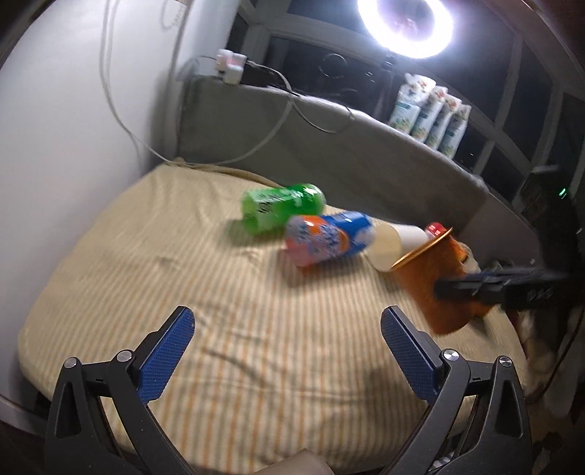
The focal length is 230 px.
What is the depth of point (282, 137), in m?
0.430
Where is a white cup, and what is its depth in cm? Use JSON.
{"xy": [395, 241], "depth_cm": 29.6}
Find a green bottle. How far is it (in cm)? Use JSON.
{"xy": [267, 210], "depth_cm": 29.3}
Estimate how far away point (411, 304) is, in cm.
29.0
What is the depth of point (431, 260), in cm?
16.2
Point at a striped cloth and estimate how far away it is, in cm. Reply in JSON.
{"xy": [287, 365], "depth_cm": 18.4}
